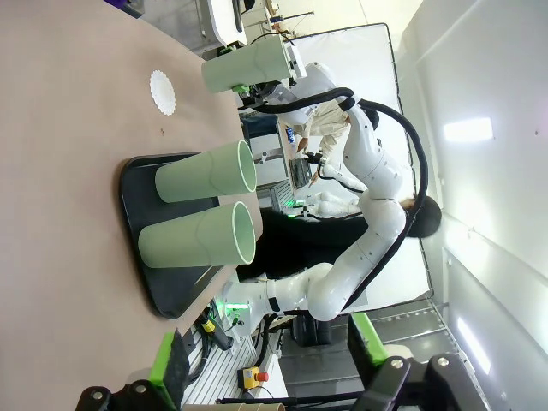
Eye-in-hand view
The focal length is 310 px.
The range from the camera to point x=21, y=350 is 0.2 meters.
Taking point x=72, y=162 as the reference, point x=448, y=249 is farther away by 3.1 meters.
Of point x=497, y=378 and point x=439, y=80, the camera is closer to point x=497, y=378.
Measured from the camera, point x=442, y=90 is 3.0 meters away.
